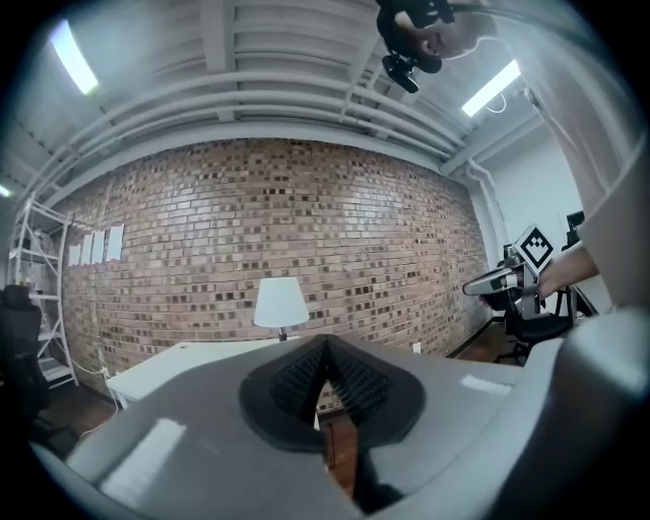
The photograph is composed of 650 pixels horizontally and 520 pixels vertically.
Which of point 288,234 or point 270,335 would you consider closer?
point 270,335

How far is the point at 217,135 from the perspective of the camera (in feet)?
3.319

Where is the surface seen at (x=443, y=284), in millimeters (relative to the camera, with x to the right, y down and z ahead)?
(1250, 276, 1374)

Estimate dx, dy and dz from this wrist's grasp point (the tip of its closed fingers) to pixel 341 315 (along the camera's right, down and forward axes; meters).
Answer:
(0.110, 0.345, 0.926)

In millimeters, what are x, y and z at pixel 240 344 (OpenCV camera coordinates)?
(-508, 517, 782)

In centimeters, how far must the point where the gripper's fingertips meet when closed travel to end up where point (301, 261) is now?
93.4

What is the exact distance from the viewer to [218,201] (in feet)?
3.092

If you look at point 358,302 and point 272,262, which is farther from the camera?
point 358,302

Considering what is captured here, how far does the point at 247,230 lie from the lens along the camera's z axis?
967mm

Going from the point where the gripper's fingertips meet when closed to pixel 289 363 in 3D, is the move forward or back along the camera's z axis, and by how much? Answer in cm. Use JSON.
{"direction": "back", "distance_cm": 4.1}

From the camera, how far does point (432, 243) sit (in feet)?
4.668

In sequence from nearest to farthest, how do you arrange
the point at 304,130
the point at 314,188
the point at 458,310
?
the point at 314,188 < the point at 304,130 < the point at 458,310

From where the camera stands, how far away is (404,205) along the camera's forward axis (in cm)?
140.2

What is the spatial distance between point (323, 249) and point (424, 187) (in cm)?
153.2

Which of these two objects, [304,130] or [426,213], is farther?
[426,213]

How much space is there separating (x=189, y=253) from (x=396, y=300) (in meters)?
1.587

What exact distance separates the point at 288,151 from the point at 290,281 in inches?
47.46

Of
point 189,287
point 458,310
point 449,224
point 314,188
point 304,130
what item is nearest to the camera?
point 189,287

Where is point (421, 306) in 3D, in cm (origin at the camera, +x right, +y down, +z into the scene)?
(89.5, 43.8, 124.5)

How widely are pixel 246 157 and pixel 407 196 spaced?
62.39 inches

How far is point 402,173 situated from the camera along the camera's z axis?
59.31 inches

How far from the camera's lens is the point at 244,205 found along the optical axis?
0.988m

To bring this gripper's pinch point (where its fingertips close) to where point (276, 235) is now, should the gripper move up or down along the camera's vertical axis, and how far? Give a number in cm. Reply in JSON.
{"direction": "up", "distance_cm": 21.6}

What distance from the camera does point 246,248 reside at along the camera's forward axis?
3.106 feet

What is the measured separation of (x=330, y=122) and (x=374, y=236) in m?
1.420

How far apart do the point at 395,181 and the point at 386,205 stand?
0.387 meters

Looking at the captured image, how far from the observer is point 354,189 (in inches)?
49.68
